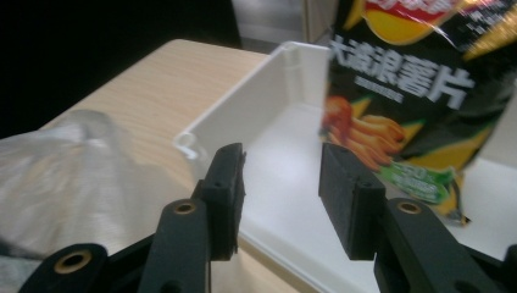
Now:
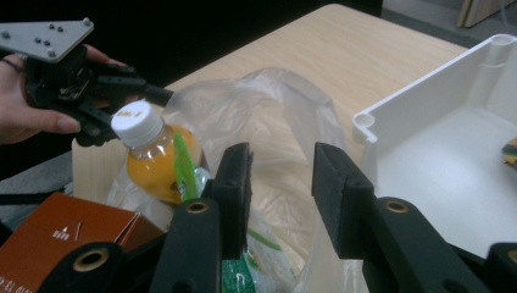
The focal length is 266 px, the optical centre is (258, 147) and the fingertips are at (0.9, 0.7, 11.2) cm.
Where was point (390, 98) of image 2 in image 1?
[207, 113]
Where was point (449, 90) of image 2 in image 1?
[267, 94]
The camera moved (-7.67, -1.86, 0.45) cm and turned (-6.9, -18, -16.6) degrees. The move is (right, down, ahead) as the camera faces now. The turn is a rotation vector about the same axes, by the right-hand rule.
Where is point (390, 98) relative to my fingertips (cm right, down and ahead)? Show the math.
Match in image 1: (207, 113)
Lens distortion: small
With the camera's turn undone = (207, 113) rotated by (6.9, 18, 16.6) degrees = (307, 79)
Shift in x = 307 - 390 = -83 px
Pixels from centre = 307 - 258 = 49 px
Depth = (focal length · move right - pixels from centre · move ahead) / shift = (266 · (-7.67) - 49 · 0.45) / (-83) = (-2040.22 - 22.05) / (-83) = -2062.27 / (-83) = 24.8 cm
Right of the camera = (x - centre x) · depth / focal length = (390 - 258) · 24.8 / 266 = 12.3 cm
Down from the camera = (y - centre y) · depth / focal length = (98 - 147) · 24.8 / 266 = -4.6 cm
Offset = (right, down, depth) - fingertips = (12.3, -4.6, 24.8) - (0.9, 0.7, 11.2) = (11.4, -5.3, 13.6) cm
Would the fingertips close on that exact spot? no
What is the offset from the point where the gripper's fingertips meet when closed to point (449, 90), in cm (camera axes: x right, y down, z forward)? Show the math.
Match in image 1: (267, 94)
Lens distortion: small
With the camera's turn undone = (267, 94) rotated by (6.9, 18, 16.6) degrees = (377, 73)
Shift in x = 377 - 449 = -72 px
Pixels from centre = 377 - 258 = 119 px
Depth = (focal length · move right - pixels from centre · move ahead) / shift = (266 · (-7.67) - 119 · 0.45) / (-72) = (-2040.22 - 53.55) / (-72) = -2093.77 / (-72) = 29.1 cm
Right of the camera ≈ 21.1 cm
Down from the camera ≈ -6.2 cm
Offset = (right, down, depth) - fingertips = (21.1, -6.2, 29.1) - (0.9, 0.7, 11.2) = (20.2, -6.9, 17.9) cm
Would the fingertips close on that exact spot? no
